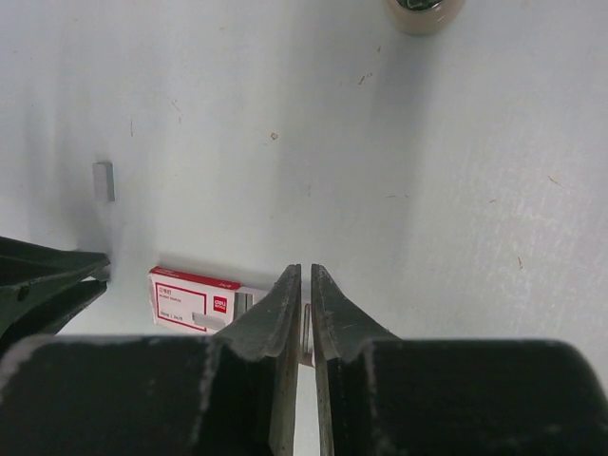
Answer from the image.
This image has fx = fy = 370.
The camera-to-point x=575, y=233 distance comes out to 6.6 inches.
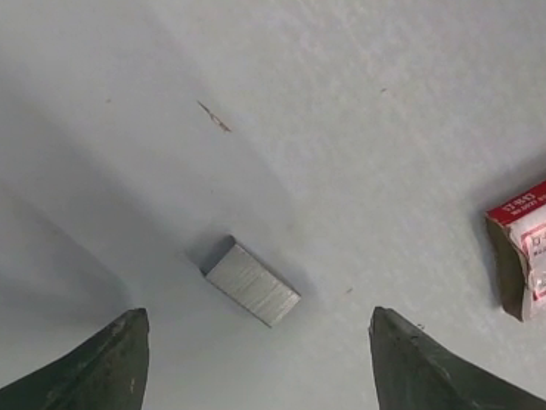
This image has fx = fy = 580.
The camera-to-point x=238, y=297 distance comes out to 6.2 inches.
